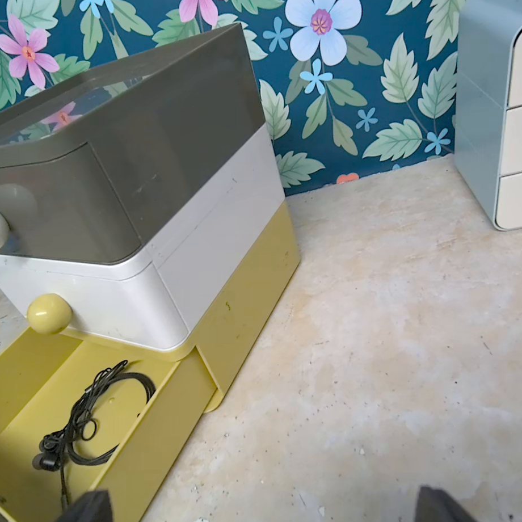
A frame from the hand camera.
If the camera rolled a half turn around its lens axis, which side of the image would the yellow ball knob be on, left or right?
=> right
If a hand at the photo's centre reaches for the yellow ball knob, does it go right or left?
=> left
